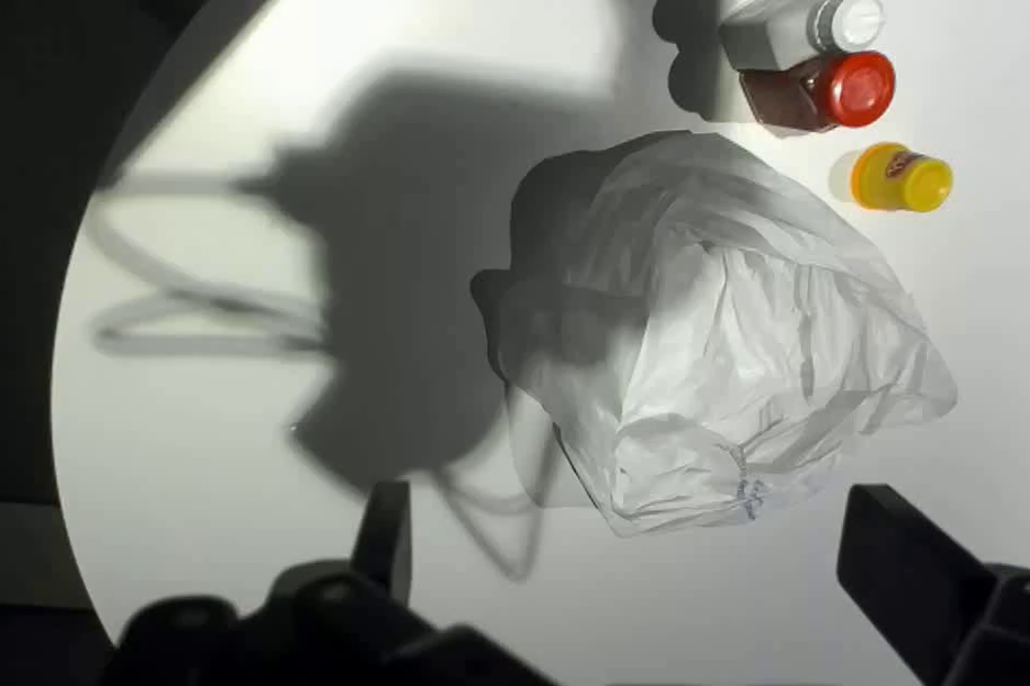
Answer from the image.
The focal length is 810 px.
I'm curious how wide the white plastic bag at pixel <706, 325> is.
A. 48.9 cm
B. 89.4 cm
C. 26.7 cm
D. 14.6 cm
C
